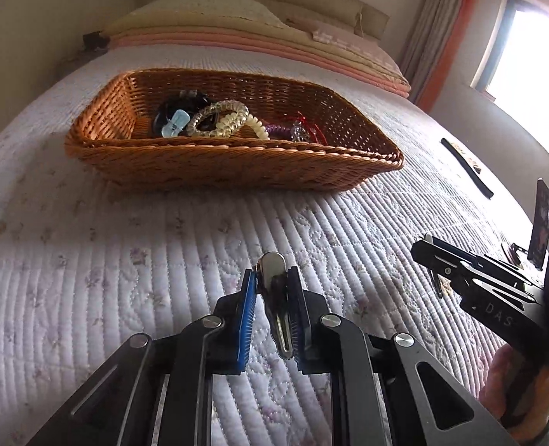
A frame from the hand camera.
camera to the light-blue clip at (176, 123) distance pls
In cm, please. 14.7 centimeters
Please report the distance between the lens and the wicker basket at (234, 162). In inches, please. 6.1 inches
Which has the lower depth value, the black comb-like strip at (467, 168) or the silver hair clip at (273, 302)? the silver hair clip
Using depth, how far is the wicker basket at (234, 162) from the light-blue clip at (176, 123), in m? 0.052 meters
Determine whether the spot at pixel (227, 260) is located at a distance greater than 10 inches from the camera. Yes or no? no
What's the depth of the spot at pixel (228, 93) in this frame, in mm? 259 millimeters
